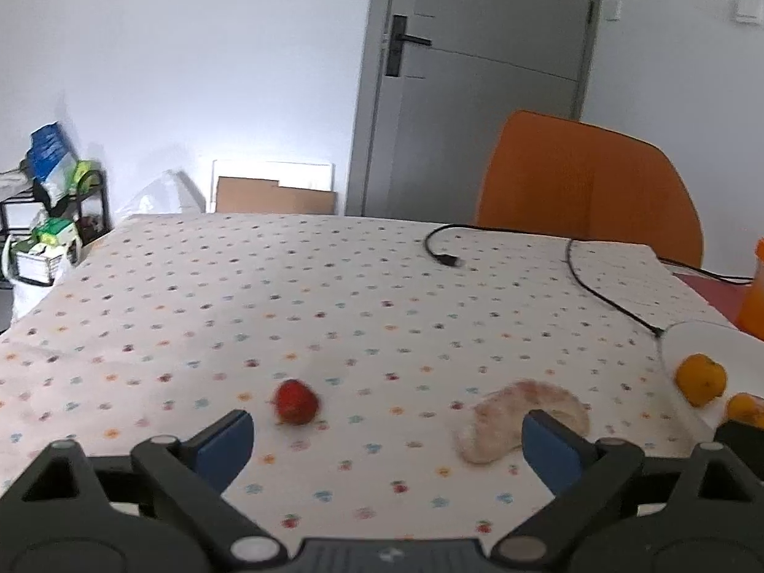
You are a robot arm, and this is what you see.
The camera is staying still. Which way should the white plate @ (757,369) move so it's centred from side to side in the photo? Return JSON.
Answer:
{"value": "left"}
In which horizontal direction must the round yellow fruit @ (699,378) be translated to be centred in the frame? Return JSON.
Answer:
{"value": "left"}
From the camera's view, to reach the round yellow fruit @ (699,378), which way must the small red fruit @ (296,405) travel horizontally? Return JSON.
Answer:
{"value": "right"}
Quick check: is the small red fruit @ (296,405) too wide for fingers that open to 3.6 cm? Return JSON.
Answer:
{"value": false}
